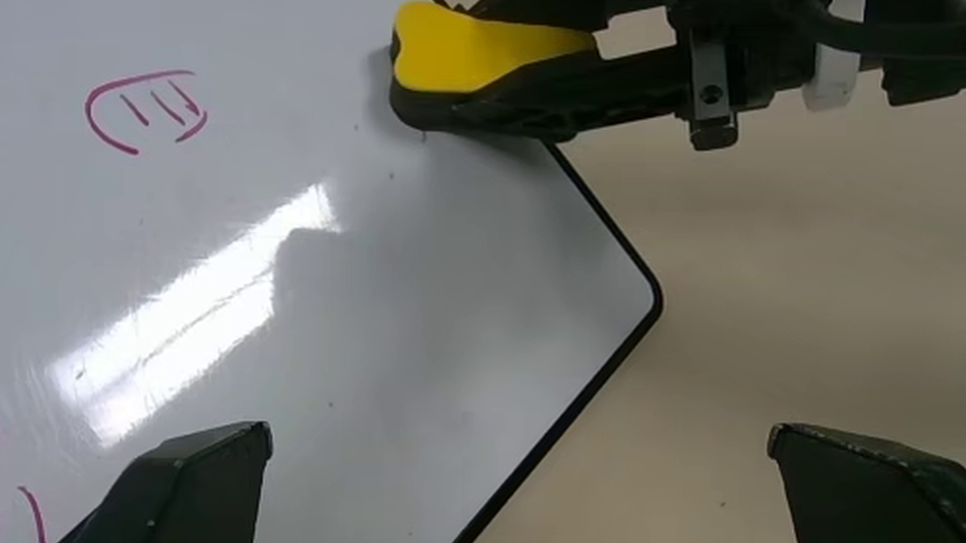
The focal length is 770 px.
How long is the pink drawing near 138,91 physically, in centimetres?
about 3.0 centimetres
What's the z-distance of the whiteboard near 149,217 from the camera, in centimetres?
about 19.6 centimetres
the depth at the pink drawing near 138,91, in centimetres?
about 20.7 centimetres
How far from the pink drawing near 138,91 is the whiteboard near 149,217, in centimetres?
about 3.9 centimetres
